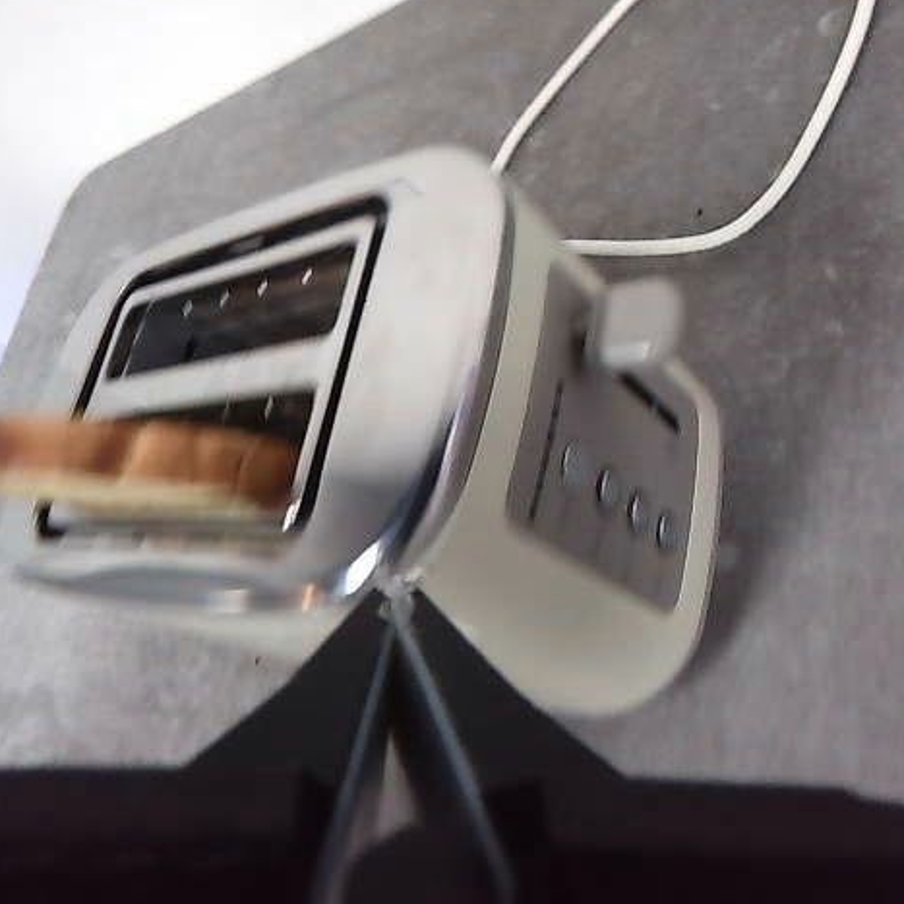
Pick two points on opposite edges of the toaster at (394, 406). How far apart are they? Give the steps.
Real span ≈ 28.9 cm
Opposite edges: (64, 344), (719, 468)
Span in pixels = √((719 − 64)² + (468 − 344)²) = 667 px
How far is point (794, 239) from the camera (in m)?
0.388
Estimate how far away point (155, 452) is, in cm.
25.0
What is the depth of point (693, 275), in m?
0.415
